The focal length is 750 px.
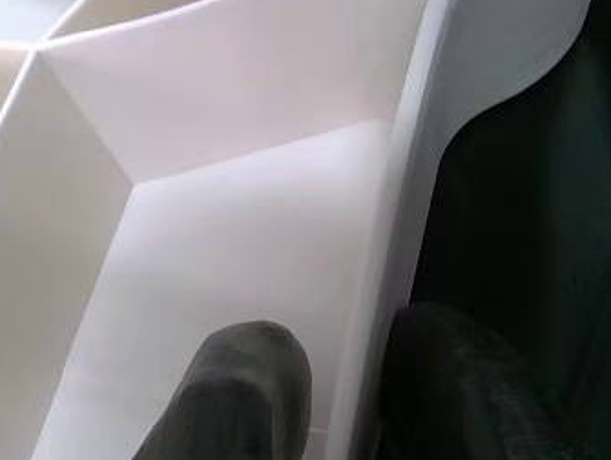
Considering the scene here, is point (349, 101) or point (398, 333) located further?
point (349, 101)

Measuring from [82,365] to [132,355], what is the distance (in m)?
0.01

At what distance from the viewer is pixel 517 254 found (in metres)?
0.12

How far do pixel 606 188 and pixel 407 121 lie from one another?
0.160 feet

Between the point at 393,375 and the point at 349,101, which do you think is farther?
the point at 349,101

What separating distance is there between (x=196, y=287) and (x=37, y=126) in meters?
0.04

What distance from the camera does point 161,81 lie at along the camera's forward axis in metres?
0.14

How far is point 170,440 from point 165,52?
0.09m

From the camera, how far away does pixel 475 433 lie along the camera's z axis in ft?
0.22

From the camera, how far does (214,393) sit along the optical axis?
70mm

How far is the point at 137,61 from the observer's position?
0.14 meters

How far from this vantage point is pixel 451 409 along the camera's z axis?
71mm

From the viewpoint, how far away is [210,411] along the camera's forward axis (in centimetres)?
6.8

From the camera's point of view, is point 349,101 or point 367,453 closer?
point 367,453

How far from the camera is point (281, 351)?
0.08 m

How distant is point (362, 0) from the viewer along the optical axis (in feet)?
0.40

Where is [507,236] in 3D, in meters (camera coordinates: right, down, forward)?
(0.034, 0.001, 0.126)

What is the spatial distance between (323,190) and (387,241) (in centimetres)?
5.8

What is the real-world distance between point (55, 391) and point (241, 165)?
2.35 inches

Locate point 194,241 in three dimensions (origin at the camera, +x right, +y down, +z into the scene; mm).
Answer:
(-23, 3, 151)

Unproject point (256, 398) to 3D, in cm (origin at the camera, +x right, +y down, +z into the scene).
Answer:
(-0.5, 1.6, 7.0)
